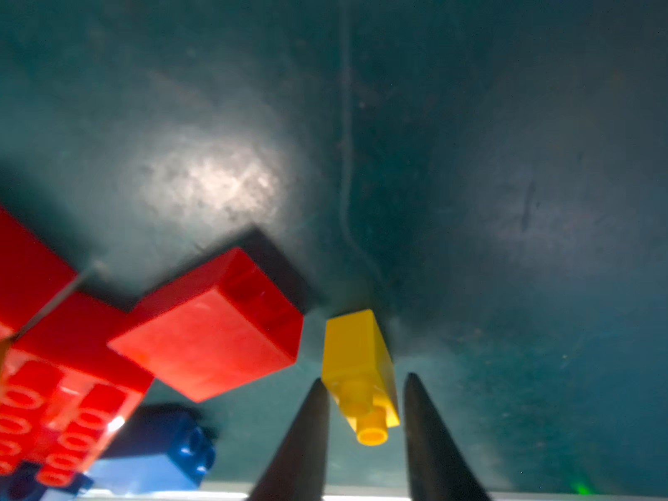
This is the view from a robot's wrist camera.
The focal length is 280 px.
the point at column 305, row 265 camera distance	85 millimeters.
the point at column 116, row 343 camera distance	79 millimeters.
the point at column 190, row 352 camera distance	80 millimeters.
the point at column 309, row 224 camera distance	78 millimeters.
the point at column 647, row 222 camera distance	74 millimeters.
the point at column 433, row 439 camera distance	67 millimeters.
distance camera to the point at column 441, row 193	72 millimeters.
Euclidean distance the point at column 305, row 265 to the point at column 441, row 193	43 millimeters.
